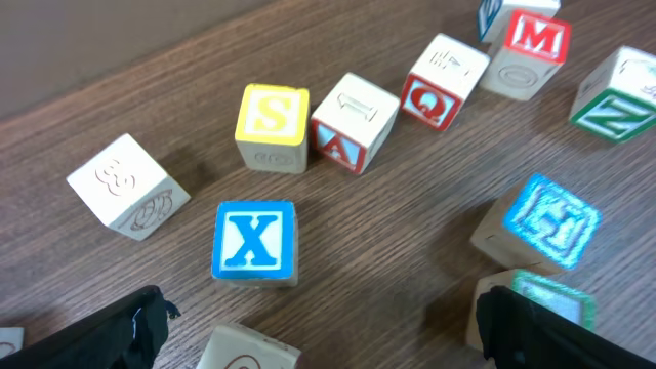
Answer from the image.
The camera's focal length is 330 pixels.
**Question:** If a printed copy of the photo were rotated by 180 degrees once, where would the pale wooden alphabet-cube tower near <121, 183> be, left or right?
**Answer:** right

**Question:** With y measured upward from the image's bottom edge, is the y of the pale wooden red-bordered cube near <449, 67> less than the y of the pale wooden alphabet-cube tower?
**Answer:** no

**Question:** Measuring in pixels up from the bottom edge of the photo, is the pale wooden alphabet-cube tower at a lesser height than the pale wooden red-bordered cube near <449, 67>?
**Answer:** yes

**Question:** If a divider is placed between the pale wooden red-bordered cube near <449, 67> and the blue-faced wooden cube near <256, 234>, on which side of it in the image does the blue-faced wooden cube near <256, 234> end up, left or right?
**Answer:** left

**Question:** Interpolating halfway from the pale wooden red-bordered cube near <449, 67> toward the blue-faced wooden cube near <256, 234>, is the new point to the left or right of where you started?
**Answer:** left

